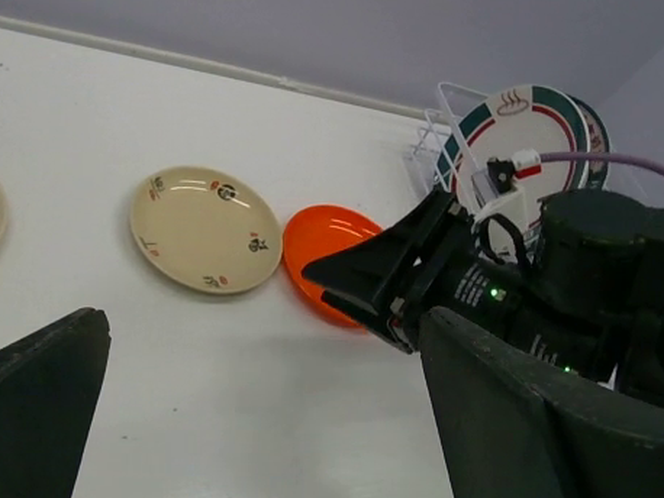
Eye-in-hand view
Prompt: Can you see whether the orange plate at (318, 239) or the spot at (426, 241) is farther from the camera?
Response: orange plate at (318, 239)

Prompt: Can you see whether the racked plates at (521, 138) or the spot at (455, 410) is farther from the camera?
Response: racked plates at (521, 138)

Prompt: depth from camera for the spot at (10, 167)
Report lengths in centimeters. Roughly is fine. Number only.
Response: 48

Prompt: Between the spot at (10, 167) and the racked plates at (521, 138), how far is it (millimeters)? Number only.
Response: 539

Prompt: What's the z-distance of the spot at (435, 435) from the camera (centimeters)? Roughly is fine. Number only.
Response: 53

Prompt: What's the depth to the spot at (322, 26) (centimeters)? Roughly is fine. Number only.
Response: 75

